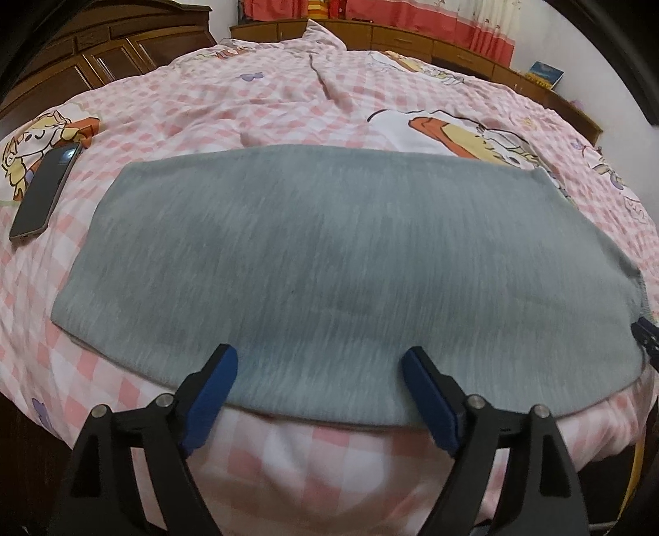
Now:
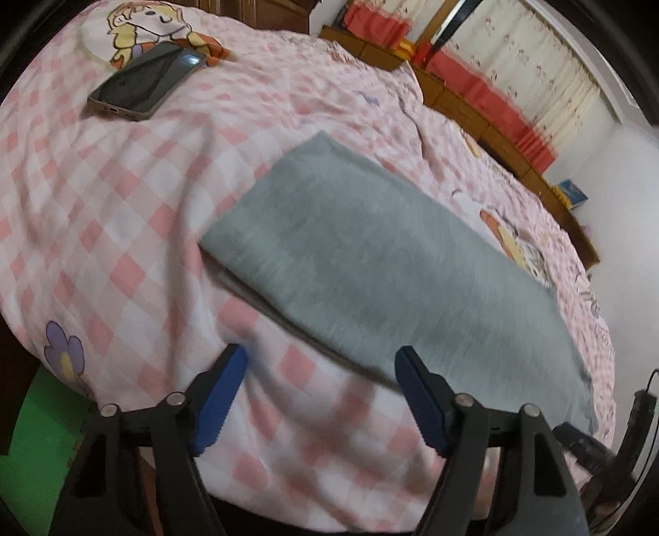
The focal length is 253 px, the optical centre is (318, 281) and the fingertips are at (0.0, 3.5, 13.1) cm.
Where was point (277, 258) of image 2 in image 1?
[91, 312]
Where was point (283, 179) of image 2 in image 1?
[91, 240]
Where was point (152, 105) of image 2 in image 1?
[46, 215]
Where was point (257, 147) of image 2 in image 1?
[79, 221]
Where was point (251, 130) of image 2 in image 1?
[79, 206]
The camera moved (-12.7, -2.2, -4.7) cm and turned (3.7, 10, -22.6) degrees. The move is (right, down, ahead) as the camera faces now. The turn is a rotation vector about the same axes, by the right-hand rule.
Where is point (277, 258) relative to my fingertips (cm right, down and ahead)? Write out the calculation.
Same point in image 1: (91, 312)
Lens distortion: too large to triangulate
Estimated depth ≈ 12.5 cm
Right of the camera = (x − centre x) × depth / focal length = (277 − 318) × 12.5 / 253 = -2.0 cm
Down from the camera = (y − centre y) × depth / focal length = (258 − 281) × 12.5 / 253 = -1.1 cm
From the fingertips = (right, down, depth) − fingertips = (-2.0, -1.1, 12.5) − (0.0, 3.5, 13.1) = (-2.0, -4.6, -0.6) cm
If I closed now, would that point be between the fingertips? no
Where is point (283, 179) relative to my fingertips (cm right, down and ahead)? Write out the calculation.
Same point in image 1: (91, 240)
Lens distortion: too large to triangulate
Estimated depth ≈ 14.0 cm
Right of the camera ≈ -2.1 cm
Down from the camera ≈ -6.1 cm
From the fingertips = (right, down, depth) − fingertips = (-2.1, -6.1, 14.0) − (0.0, 3.5, 13.1) = (-2.1, -9.6, 0.9) cm
If I closed now, would that point be between the fingertips? no
